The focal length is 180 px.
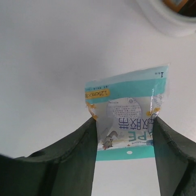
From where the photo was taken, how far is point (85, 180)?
9.8cm

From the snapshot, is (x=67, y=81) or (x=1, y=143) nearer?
(x=67, y=81)

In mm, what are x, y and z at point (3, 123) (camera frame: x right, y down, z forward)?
(-140, 39, 291)

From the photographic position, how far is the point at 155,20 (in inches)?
7.07

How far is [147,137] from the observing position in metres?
0.13

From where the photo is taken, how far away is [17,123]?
0.28 metres

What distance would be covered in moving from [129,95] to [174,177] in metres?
0.07

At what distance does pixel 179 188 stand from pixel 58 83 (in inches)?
8.15

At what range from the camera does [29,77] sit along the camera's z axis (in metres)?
0.26

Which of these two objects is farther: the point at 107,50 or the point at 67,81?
the point at 67,81

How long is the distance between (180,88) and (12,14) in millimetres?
227

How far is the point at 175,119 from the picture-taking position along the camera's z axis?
8.34 inches

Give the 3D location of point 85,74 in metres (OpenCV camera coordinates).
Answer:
(-0.015, -0.030, 0.231)

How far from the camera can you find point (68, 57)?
0.23 m

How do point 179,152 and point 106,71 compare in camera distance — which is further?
point 106,71

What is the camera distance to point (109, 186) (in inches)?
10.52

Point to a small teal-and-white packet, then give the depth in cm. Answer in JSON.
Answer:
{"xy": [127, 104], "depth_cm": 12.6}

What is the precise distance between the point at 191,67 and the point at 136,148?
0.12m
